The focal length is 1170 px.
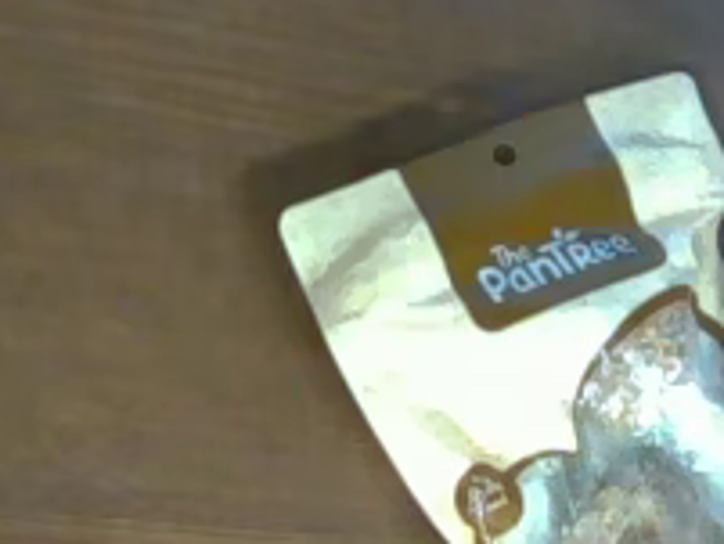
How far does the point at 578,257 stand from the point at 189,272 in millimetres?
130

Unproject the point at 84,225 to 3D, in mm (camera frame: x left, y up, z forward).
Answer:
(96, 16, 399)

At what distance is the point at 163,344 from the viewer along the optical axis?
1.296 ft

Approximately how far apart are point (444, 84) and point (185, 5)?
95mm

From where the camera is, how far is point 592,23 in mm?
429

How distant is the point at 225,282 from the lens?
40.1 cm

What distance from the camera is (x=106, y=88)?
0.408m

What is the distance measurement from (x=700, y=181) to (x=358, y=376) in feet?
0.450

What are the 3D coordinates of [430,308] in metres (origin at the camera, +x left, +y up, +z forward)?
(-0.020, -0.012, 0.366)

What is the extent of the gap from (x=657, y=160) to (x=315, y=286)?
0.408ft

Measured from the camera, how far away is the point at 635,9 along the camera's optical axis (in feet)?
1.418

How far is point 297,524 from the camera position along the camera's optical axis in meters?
0.389

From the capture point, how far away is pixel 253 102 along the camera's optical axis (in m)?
0.412

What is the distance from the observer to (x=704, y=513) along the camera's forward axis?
377 millimetres

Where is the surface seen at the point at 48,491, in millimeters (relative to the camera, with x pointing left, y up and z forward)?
(105, -74, 383)

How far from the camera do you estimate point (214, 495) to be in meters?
0.388
